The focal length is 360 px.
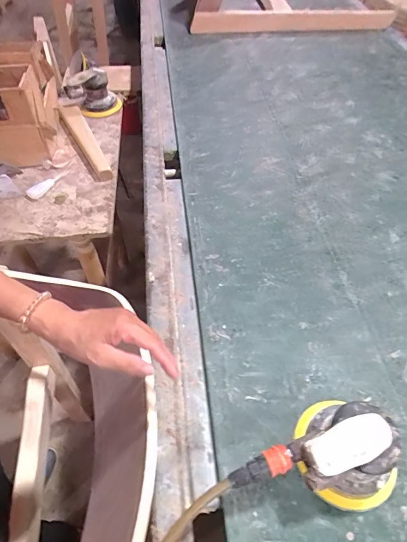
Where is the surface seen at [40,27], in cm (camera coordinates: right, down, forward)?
(-52.3, -78.3, 114.6)

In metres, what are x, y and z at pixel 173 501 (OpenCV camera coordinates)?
(-0.034, 0.262, 0.406)

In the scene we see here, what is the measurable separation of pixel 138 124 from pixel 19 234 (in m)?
1.110

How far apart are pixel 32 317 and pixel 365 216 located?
23.93 inches

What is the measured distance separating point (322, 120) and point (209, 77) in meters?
0.350

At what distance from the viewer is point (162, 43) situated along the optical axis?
1.134 meters

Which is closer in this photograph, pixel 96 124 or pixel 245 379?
pixel 245 379

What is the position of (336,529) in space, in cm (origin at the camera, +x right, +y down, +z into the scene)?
(14.5, 28.3, 39.0)

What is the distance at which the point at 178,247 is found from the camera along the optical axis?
2.114 ft

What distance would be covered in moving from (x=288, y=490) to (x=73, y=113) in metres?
0.905

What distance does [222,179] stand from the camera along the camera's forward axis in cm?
75.4

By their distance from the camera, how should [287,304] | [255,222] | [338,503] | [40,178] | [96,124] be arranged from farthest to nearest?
[96,124]
[40,178]
[255,222]
[287,304]
[338,503]

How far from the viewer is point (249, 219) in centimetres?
68.5

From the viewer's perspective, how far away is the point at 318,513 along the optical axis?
40.0 cm

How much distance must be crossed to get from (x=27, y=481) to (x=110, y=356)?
449mm

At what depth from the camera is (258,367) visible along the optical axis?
0.503 metres

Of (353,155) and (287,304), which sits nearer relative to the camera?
(287,304)

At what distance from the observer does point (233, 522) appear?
1.281 feet

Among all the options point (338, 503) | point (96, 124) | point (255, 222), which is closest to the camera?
point (338, 503)

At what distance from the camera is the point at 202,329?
21.13 inches

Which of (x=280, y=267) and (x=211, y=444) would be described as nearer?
(x=211, y=444)

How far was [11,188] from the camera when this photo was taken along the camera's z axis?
76.9 centimetres

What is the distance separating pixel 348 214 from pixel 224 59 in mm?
634
